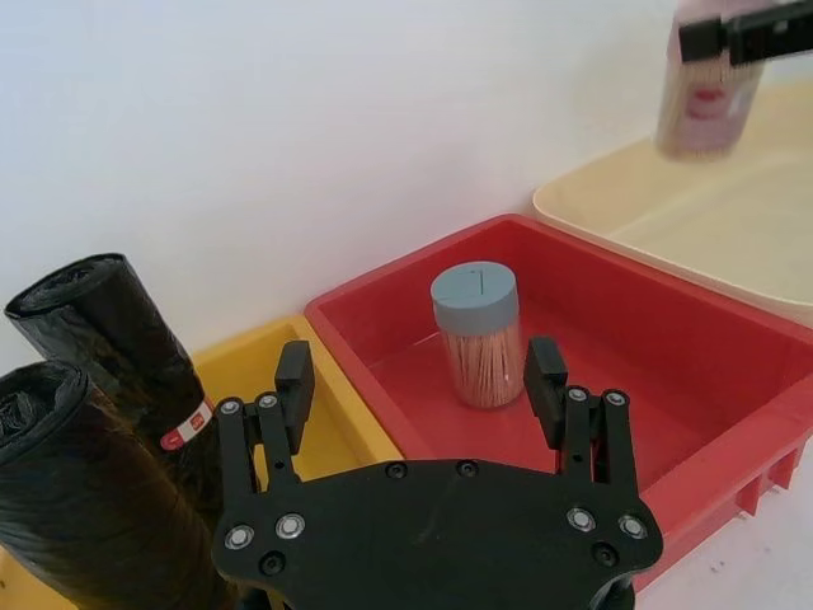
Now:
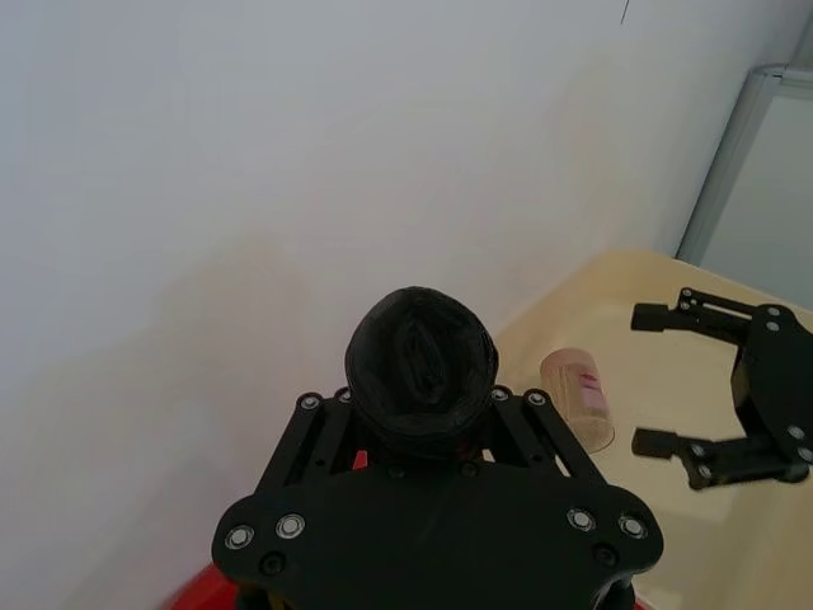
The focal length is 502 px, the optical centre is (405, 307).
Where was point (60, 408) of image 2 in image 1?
[223, 105]
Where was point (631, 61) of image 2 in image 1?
out of view
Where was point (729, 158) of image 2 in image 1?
out of view
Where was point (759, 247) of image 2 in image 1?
out of view
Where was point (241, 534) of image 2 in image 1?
on the gripper
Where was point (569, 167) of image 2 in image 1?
out of view
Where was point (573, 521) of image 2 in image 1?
on the gripper
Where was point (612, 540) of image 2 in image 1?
on the gripper
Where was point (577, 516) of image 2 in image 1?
on the gripper
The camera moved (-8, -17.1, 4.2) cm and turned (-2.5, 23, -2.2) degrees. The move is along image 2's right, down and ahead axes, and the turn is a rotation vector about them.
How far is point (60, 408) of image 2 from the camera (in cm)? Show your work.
In image 1: (223, 105)
Lens distortion: small
With the camera's turn undone = (223, 105) rotated by (2.5, -23, 2.2) degrees = (-58, 3)
Disparity in y = 3 - 408 = -405 px
Pixels from centre = 3 - 307 = -304 px
Depth = (focal length · move down - pixels from centre · move ahead) / disparity = (502 · (-17.1) - (-304) · 4.2) / (-405) = (-8584.2 - (-1276.8)) / (-405) = -7307.4 / (-405) = 18.0 cm
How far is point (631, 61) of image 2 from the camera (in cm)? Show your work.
In image 1: out of view, so can't triangulate
Depth by eye ≈ 43.4 cm
